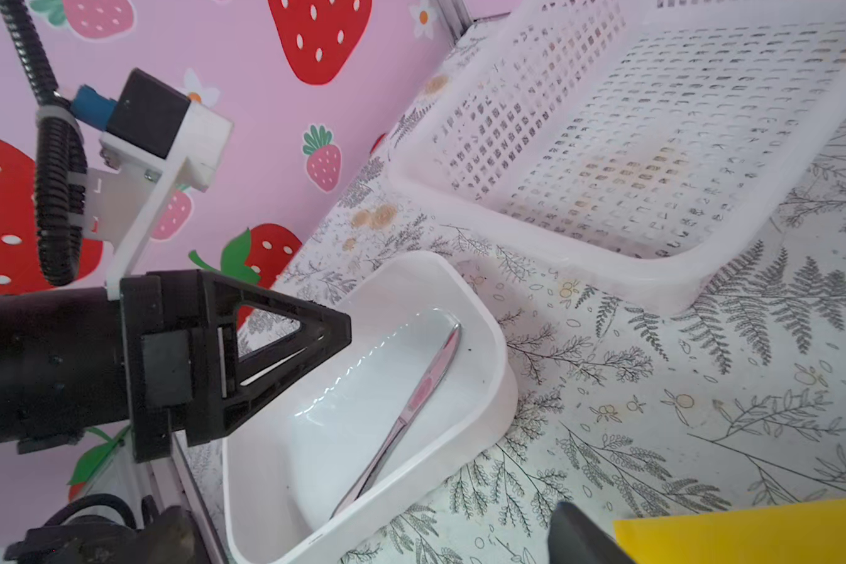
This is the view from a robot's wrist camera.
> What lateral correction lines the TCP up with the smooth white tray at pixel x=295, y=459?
Looks like 67 millimetres left.
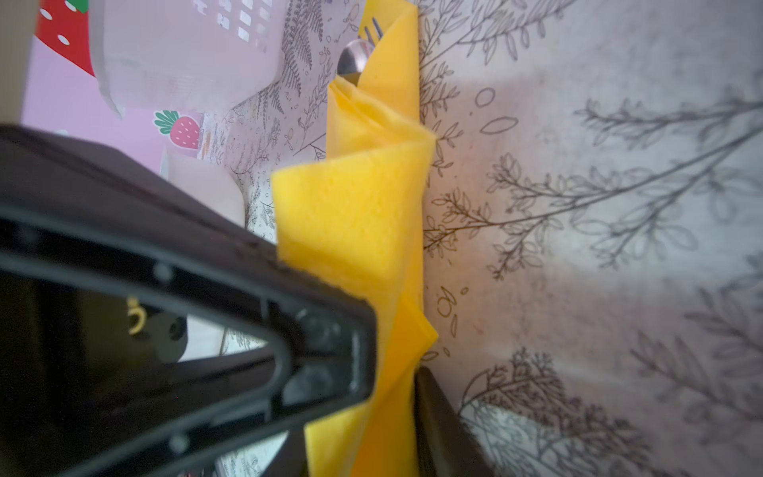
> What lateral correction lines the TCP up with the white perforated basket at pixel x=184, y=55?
Looks like 124 millimetres left.
